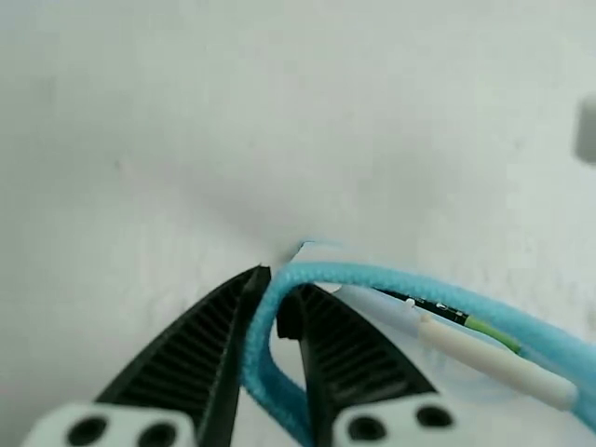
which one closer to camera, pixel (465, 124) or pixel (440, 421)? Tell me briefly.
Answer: Closer: pixel (440, 421)
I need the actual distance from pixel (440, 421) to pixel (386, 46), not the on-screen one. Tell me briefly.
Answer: Around 24.4 centimetres, point to point.
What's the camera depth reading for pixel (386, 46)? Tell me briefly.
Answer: Looks like 26.9 centimetres.
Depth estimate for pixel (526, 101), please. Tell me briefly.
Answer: Roughly 27.6 centimetres from the viewpoint.
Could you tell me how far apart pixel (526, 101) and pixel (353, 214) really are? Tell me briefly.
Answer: Just about 13.5 centimetres.
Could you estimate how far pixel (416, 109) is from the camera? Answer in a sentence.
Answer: Pixel (416, 109) sits about 27.2 centimetres away.
